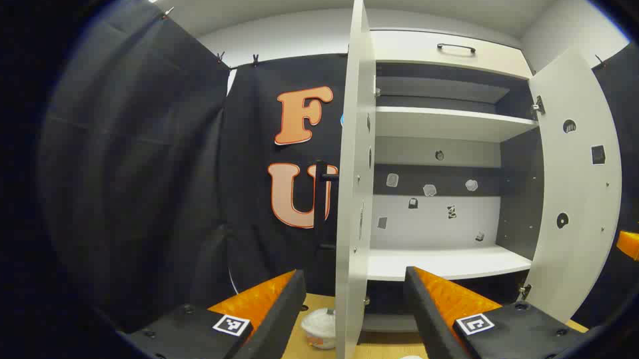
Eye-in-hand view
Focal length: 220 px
<question>closest to cam between the shoe cabinet located at (449, 197) and the small white tub located at (319, 330)?</question>
<answer>the small white tub</answer>
<question>What depth would a depth sensor at the camera report for pixel (204, 235)? [cm]</question>
<answer>86.6 centimeters</answer>
<question>does the camera sit more than 27 centimeters from pixel (416, 165)
Write 1 for yes and 0 for no.</question>
<answer>1</answer>
<question>How far would I have to move to get from the shoe cabinet located at (449, 197) to the small white tub located at (319, 330) in a straight line? [cm]</question>
<answer>64.9 centimeters</answer>
<question>How much distance separates the camera from pixel (436, 128)? [cm]</question>
<answer>57.2 centimeters</answer>
<question>Pick the farther one: pixel (384, 183) or pixel (282, 58).</question>
<answer>pixel (282, 58)</answer>
